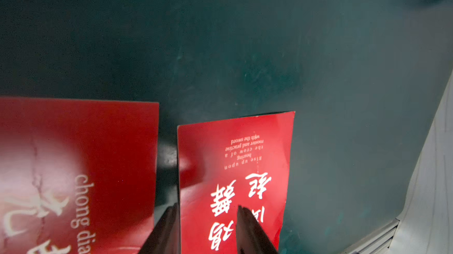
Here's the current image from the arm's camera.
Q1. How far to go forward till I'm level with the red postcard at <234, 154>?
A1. around 3.5 cm

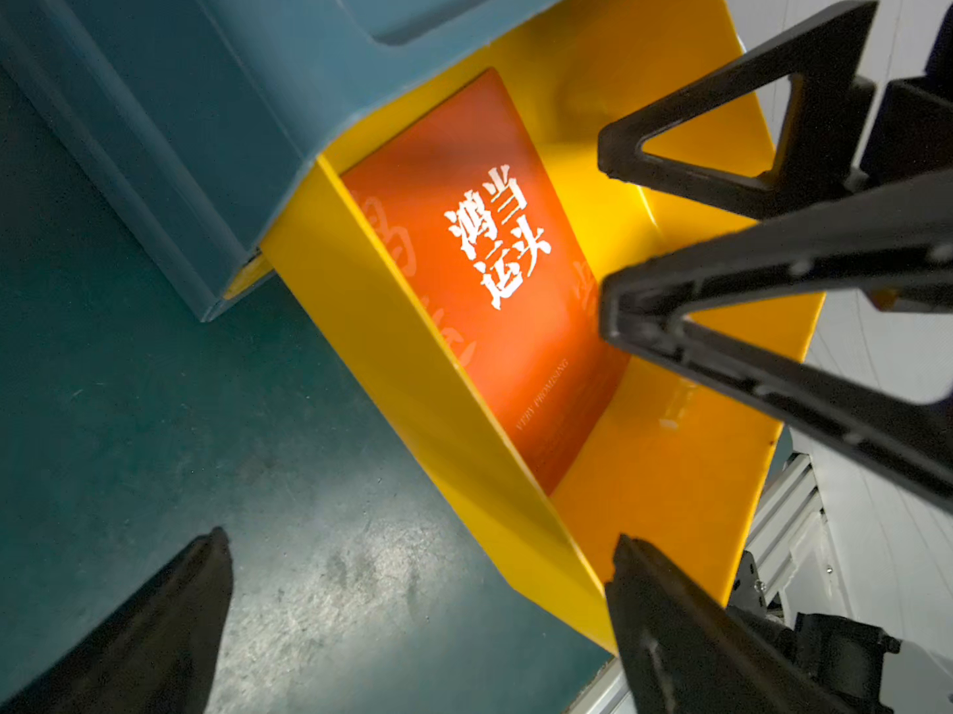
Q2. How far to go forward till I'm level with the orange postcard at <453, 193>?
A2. around 10.6 cm

